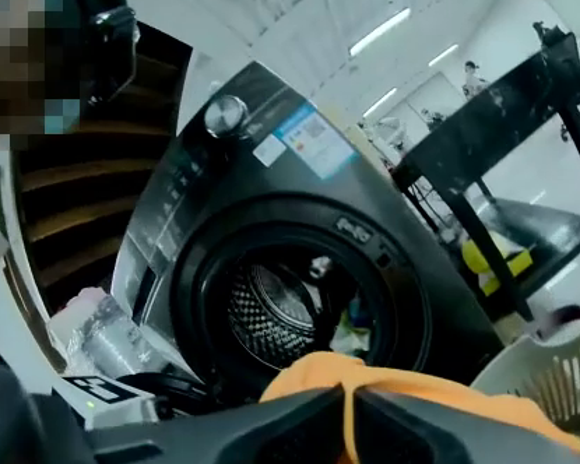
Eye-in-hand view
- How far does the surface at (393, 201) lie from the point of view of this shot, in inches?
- 11 inches
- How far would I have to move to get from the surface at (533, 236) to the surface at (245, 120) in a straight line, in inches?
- 35 inches
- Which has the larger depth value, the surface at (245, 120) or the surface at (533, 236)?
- the surface at (533, 236)
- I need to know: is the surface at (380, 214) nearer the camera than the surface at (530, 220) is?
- yep
